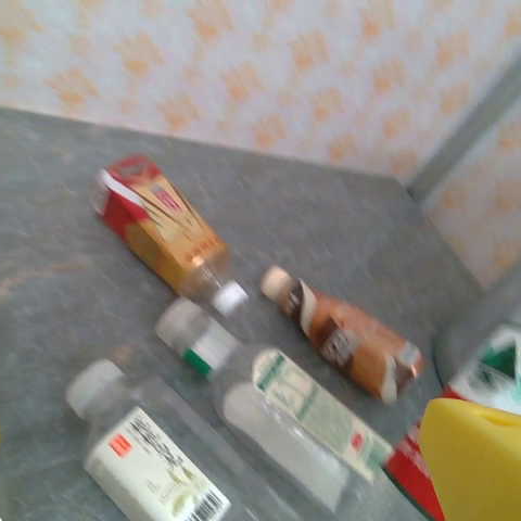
to get centred horizontally in the frame, the white-labelled bottle at <149, 461> needs to go right.
The white-labelled bottle at <149, 461> is placed, relative to the brown bottle at <344, 331>, to the left in this shot.
Decreasing the gripper's distance from the white-green labelled bottle at <284, 402> requires a lateral move to the right.
Looking at the image, the white-labelled bottle at <149, 461> is positioned relative to the brown bottle at <344, 331> in this vertical direction: down.
